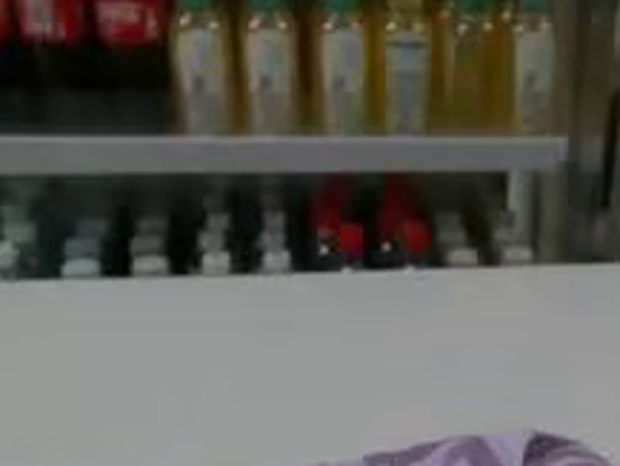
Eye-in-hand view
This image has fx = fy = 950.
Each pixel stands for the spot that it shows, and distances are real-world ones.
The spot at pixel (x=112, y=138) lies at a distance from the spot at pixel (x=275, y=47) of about 0.193 m.
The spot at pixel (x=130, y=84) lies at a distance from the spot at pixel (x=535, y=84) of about 0.438 m.
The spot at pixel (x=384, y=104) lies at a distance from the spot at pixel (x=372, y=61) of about 0.048 m.
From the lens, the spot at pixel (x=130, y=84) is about 1.074 m away.
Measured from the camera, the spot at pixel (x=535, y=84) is 1.077 m away.
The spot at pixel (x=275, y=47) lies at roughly 1.057 m from the camera.
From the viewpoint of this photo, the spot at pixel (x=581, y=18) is 1.050 m away.
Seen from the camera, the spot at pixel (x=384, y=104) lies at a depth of 1.090 m.
